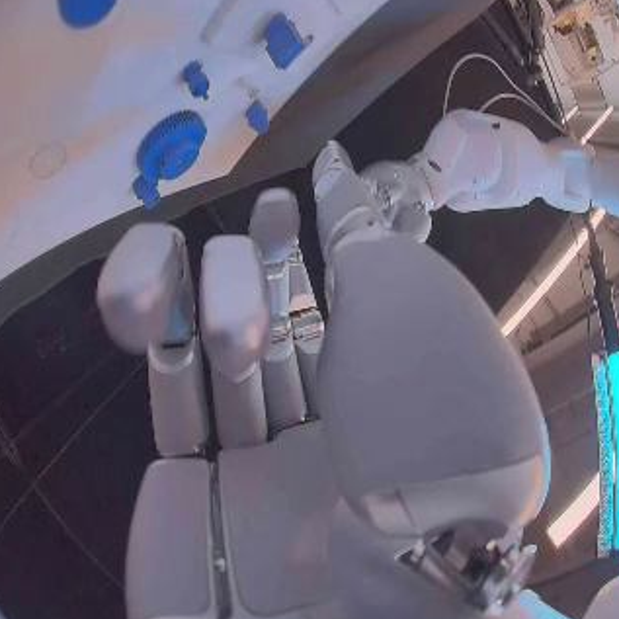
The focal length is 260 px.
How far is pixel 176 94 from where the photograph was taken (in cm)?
14.7

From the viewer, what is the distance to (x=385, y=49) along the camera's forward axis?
30.7 cm

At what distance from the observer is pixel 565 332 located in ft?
6.836

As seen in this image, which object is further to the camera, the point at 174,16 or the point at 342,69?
the point at 342,69

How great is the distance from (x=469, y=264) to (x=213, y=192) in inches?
43.59

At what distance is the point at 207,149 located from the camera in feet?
0.828

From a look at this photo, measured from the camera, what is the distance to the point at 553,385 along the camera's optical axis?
6.499 ft

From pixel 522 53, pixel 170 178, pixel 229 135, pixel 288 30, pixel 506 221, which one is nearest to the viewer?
pixel 288 30

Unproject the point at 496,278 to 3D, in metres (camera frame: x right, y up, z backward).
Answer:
(0.934, 0.102, -1.093)

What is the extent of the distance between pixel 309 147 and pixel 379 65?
261 mm

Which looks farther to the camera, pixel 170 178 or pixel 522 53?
pixel 522 53

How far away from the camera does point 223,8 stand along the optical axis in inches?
4.14

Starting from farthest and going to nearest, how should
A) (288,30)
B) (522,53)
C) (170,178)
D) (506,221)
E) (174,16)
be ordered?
(506,221) > (522,53) > (170,178) > (288,30) > (174,16)

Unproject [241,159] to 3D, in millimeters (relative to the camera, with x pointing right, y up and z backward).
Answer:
(-104, 170, -350)

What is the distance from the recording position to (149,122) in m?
0.149

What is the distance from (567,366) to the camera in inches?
76.58

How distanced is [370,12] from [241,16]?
162mm

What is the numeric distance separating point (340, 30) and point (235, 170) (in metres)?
0.237

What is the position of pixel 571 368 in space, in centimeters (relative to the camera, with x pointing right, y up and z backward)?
(273.1, -63.8, -189.6)

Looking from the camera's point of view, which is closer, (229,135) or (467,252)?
(229,135)

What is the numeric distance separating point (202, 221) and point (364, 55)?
0.681 meters

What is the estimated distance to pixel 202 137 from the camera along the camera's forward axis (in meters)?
0.195

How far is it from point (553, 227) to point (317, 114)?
5.064ft
